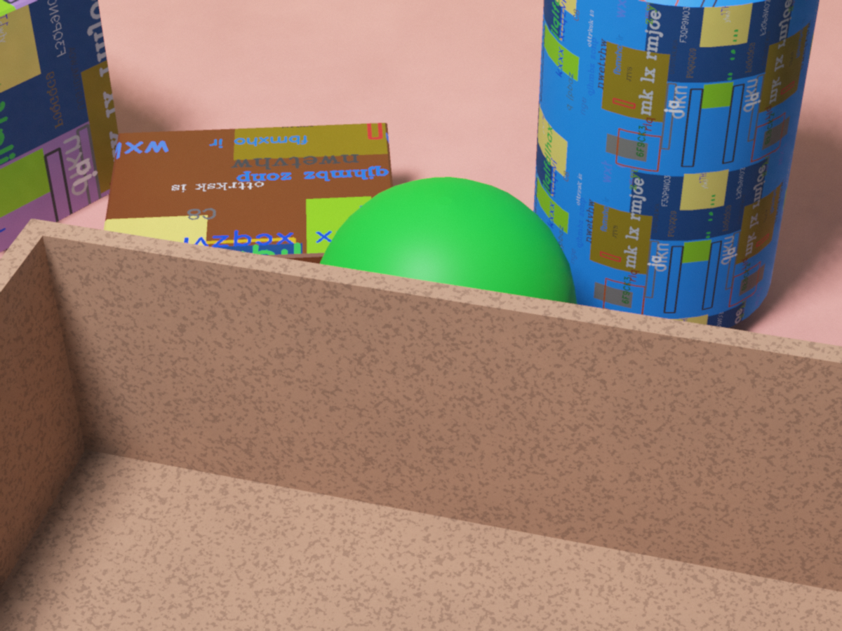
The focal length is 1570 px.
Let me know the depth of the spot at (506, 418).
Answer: It's roughly 0.377 meters from the lens.
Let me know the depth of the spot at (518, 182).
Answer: It's roughly 0.527 meters from the lens.
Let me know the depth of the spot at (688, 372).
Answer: It's roughly 0.354 meters from the lens.
